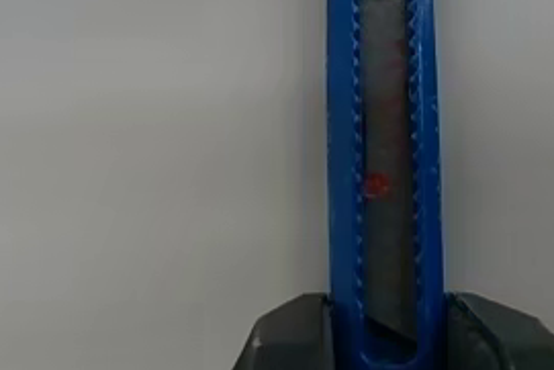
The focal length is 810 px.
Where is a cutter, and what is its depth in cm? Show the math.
Location: (385, 146)
Opposite edges: (328, 123), (438, 121)
Size in the image = √((438 − 328)² + (123 − 121)²) = 110 px
Actual size ≈ 1.4 cm
Depth = focal length × actual size / size in the image = 810 × 1.4 / 110 = 10.3 cm
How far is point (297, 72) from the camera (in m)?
0.113
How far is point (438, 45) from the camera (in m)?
0.111
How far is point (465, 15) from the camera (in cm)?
11.1
